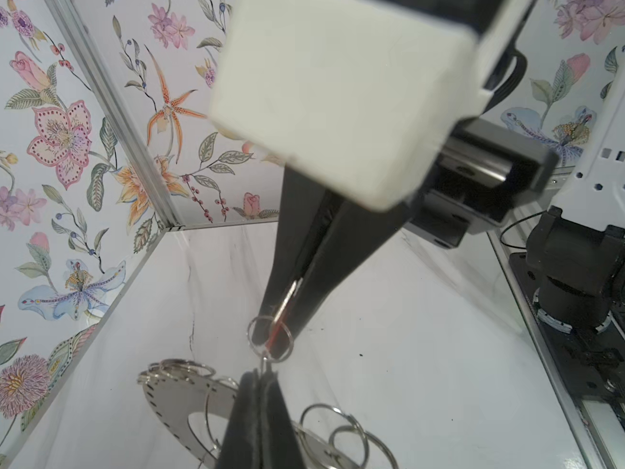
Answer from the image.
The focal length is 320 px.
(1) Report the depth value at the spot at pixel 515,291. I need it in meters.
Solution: 0.513 meters
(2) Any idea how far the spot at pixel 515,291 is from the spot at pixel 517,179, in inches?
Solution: 18.3 inches
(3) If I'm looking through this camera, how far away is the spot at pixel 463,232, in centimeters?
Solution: 14.8 centimeters
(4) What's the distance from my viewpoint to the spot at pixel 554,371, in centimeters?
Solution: 42.9 centimeters
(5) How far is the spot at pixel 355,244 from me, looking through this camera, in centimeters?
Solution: 11.3 centimeters
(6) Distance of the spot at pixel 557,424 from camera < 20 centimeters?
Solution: no
